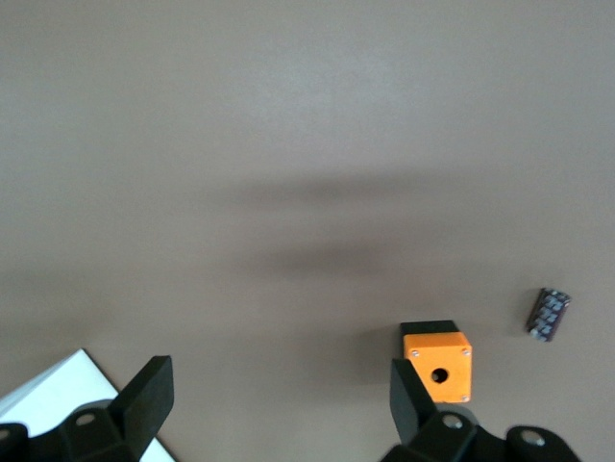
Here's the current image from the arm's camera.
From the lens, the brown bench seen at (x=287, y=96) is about 431mm away.
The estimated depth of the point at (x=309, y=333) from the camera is 509mm.
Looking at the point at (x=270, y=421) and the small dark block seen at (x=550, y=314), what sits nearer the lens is the small dark block seen at (x=550, y=314).
